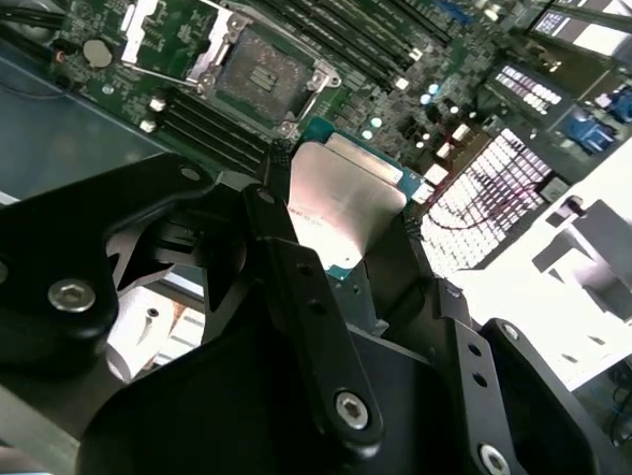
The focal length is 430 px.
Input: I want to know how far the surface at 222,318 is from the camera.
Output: It's 0.095 m away.
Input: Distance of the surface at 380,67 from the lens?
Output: Maybe 0.318 m.
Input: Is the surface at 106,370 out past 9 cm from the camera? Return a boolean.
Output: False
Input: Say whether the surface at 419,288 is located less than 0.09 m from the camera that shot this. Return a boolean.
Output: False
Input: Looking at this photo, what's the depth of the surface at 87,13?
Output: It's about 0.298 m away.
